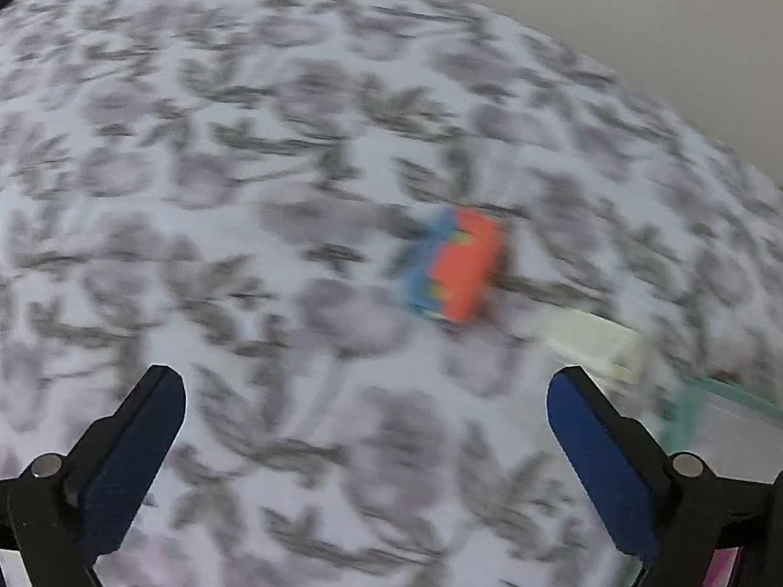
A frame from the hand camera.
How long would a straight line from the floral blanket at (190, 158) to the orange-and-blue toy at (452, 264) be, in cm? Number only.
19.8

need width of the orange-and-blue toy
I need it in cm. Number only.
4.5

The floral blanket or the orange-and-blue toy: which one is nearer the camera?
orange-and-blue toy

